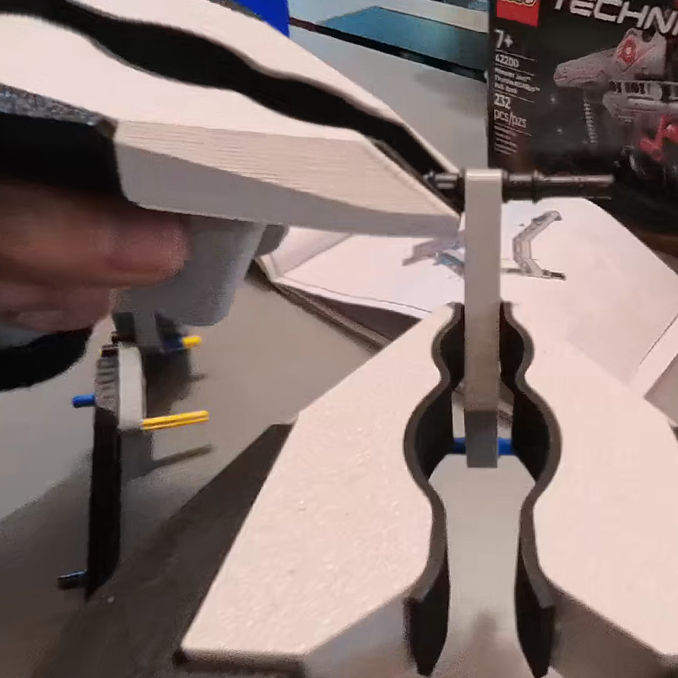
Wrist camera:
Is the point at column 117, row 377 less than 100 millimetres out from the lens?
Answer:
No
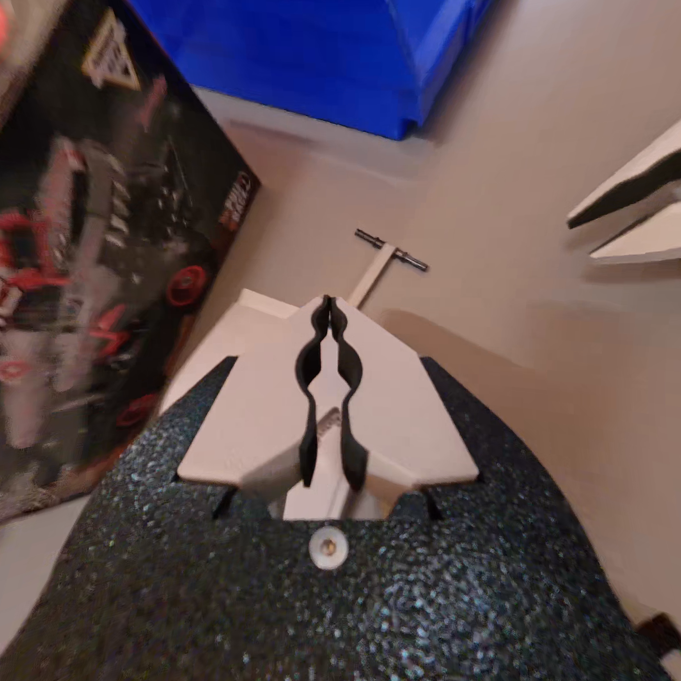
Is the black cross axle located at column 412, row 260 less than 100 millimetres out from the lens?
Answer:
No
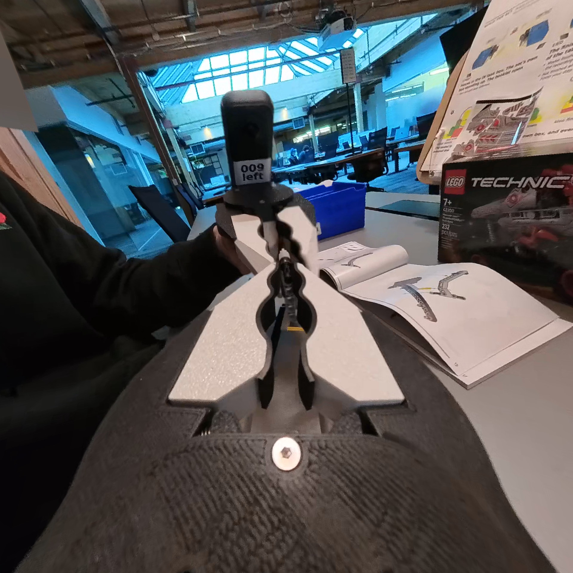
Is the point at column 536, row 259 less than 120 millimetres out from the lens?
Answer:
No
